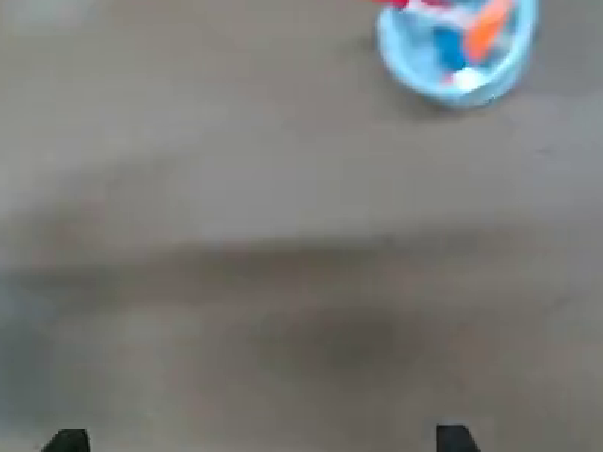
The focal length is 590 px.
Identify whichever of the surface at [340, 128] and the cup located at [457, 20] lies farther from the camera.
It would be the surface at [340, 128].
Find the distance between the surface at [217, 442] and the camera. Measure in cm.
56.4cm or so.
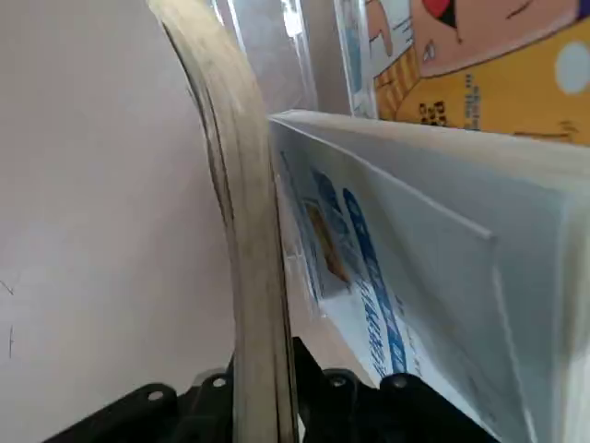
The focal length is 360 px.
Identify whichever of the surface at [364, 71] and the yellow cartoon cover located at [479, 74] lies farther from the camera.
It would be the surface at [364, 71].
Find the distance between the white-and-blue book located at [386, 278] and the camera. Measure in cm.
14.2cm or so.
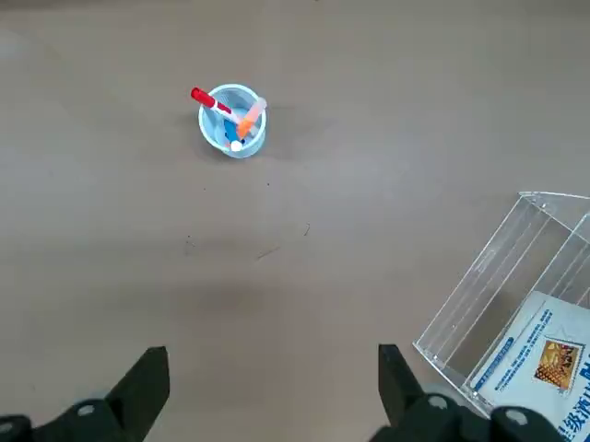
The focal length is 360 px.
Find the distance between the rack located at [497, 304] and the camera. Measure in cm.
59.6cm or so.
